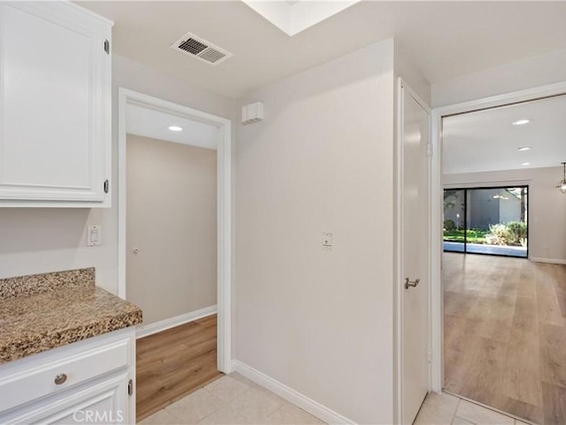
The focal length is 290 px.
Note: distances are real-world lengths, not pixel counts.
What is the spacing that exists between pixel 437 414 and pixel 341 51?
249 centimetres

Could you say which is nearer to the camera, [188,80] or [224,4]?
[224,4]

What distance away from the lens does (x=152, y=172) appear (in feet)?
11.3

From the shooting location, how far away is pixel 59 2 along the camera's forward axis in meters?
1.37

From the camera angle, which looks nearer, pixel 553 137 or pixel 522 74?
pixel 522 74

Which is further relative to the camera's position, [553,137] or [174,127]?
[553,137]

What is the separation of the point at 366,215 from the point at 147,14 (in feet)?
5.22

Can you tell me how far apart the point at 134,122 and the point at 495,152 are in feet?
20.6

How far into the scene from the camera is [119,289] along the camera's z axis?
1.86 m

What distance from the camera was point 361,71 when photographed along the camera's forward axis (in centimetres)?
176

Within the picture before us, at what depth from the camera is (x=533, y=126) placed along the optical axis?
3891mm

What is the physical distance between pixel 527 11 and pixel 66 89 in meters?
2.24

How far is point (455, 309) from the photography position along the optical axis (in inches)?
162

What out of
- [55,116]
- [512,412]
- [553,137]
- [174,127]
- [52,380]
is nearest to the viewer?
[52,380]

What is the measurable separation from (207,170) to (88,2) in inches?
101

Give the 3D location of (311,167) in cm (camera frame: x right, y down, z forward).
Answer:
(20, -31, 202)

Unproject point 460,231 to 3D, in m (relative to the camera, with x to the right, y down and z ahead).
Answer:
(5.91, 0.63, 9.67)

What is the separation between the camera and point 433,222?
2247mm

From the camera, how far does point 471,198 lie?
30.2 feet

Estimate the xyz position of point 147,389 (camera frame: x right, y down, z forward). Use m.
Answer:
(-1.05, 1.38, 2.31)

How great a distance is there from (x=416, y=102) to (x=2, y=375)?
2.42m

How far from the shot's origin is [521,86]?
188cm

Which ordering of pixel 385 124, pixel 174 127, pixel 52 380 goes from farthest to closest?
pixel 174 127, pixel 385 124, pixel 52 380
